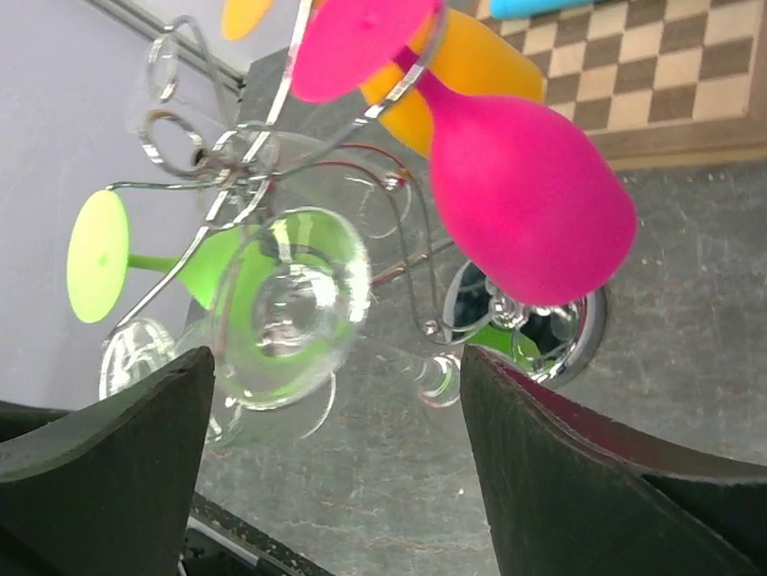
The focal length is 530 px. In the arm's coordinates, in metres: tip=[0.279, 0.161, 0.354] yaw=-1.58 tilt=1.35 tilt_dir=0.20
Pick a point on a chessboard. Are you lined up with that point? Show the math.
Chessboard: at (665, 70)
Going straight down, the gripper lands at: (653, 448)
Offset right in the image ≈ 0.074 m
Offset up in the image ≈ 0.283 m
Image right, in the arm's axes = (cos(yaw), sin(yaw)) = (cos(-1.58), sin(-1.58)) = (-0.009, -1.000)
Image up, in the arm's axes = (-sin(yaw), cos(yaw)) = (1.000, -0.009)
Move = offset right × image right + offset up × image up = 0.074 × (-0.009, -1.000) + 0.283 × (1.000, -0.009) = (0.282, -0.077) m
Target = tip + move = (0.279, 0.161) + (0.282, -0.077) = (0.561, 0.084) m
Distance to move = √(0.282² + (-0.077)²) = 0.292 m
Lined up (within 0.02 m)? 0.292 ≥ 0.02, so no
